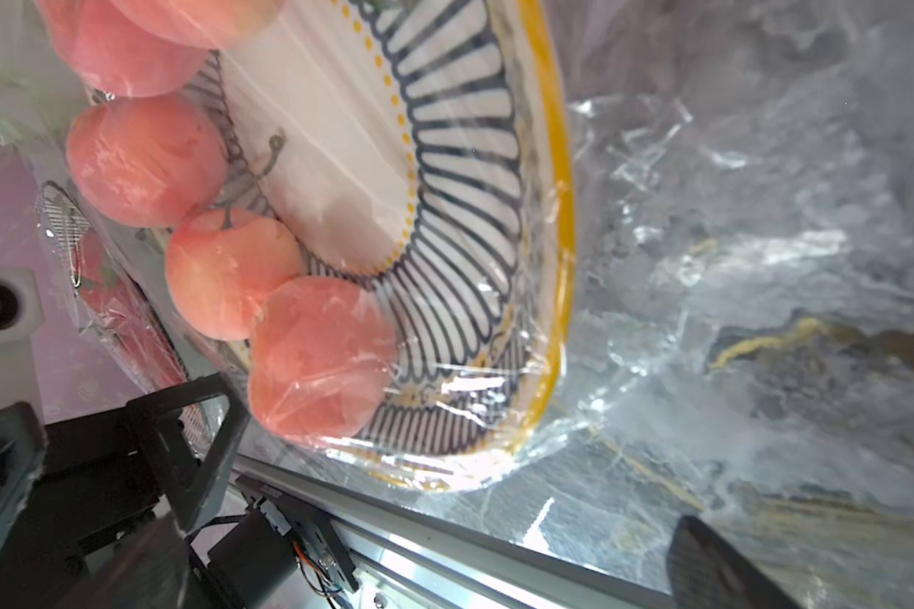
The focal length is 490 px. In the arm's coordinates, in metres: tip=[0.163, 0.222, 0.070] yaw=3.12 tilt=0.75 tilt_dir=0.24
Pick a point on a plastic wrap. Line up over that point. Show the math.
Plastic wrap: at (780, 289)
Going straight down, the gripper lands at: (578, 358)
Error right in the picture ≈ 0.032 m
Error up in the picture ≈ 0.040 m
Picture right, in the arm's axes = (cos(yaw), sin(yaw)) = (cos(3.12), sin(3.12)) = (-1.000, 0.022)
Picture up, in the arm's axes = (-sin(yaw), cos(yaw)) = (-0.022, -1.000)
Move = error right × picture right + error up × picture up = 0.032 × (-1.000, 0.022) + 0.040 × (-0.022, -1.000) = (-0.033, -0.039) m
New position = tip + move = (0.163, 0.222) + (-0.033, -0.039) = (0.130, 0.183) m
Distance to move = √((-0.033)² + (-0.039)²) = 0.051 m
Lined up already (within 0.02 m)? 0.051 ≥ 0.02, so no
